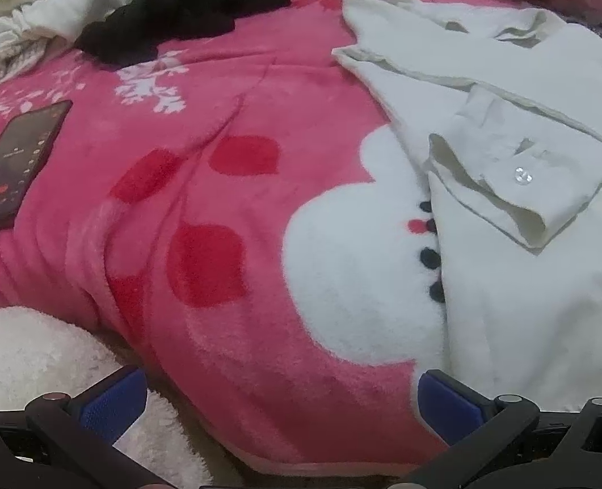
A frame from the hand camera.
**Determine whether the surface at <207, 346> is located at a distance greater than 10 inches from the camera.**
no

**camera to the surface at <390, 204> distance pls
Give it in inches.**
The depth is 8.6 inches.

**distance from camera to the surface at <582, 375>? Give it in inches.**
The depth is 6.4 inches.

